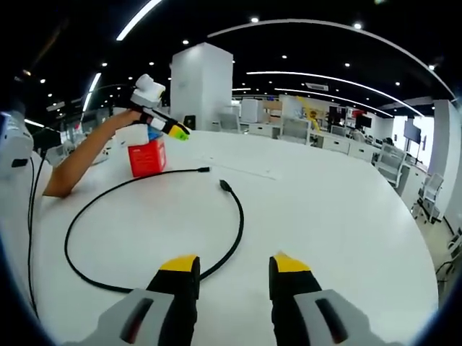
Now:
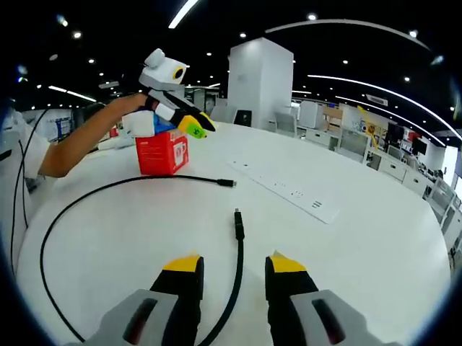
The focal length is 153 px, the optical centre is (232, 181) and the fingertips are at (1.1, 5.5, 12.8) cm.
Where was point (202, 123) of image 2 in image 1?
[183, 130]
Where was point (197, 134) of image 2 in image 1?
[182, 138]
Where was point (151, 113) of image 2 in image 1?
[145, 126]
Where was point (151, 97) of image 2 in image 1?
[145, 113]
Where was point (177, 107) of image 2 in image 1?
[165, 119]
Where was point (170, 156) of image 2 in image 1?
[158, 158]
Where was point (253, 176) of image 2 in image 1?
[220, 164]
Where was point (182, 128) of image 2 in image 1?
[172, 135]
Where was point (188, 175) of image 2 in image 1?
[173, 170]
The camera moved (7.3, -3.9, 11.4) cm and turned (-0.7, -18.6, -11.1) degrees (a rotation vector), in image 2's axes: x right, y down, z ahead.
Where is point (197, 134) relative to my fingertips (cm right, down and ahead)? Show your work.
Same point in image 1: (182, 138)
Lens distortion: small
Corrected for the turn = (182, 138) rotated by (0.7, 18.6, 11.1) degrees = (242, 134)
Shift in x = 242 - 197 = 45 px
Pixels from centre = 242 - 232 = 10 px
Depth = (focal length * move right - pixels from centre * move ahead) / shift = (153 * 7.3 - 10 * 11.4) / 45 = (1116.9 - 114) / 45 = 1002.9 / 45 = 22.3 cm
Right of the camera ~ -5.4 cm
Down from the camera ~ -7.2 cm
From the fingertips = (right, down, depth) - fingertips = (-5.4, -7.2, 22.3) - (1.1, 5.5, 12.8) = (-6.5, -12.7, 9.5) cm
Would the fingertips close on that exact spot? no
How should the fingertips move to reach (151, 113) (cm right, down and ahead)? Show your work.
Same point in image 1: (145, 126)
Lens distortion: large, but it mostly cancels out here
Corrected for the turn = (145, 126) rotated by (0.7, 18.6, 11.1) degrees = (212, 120)
Shift in x = 212 - 151 = 61 px
Pixels from centre = 212 - 232 = -20 px
Depth = (focal length * move right - pixels from centre * move ahead) / shift = (153 * 7.3 - (-20) * 11.4) / 61 = (1116.9 - (-228)) / 61 = 1344.9 / 61 = 22.0 cm
Right of the camera ~ -14.1 cm
Down from the camera ~ -11.8 cm
From the fingertips = (right, down, depth) - fingertips = (-14.1, -11.8, 22.0) - (1.1, 5.5, 12.8) = (-15.2, -17.3, 9.2) cm
Would the fingertips close on that exact spot? no
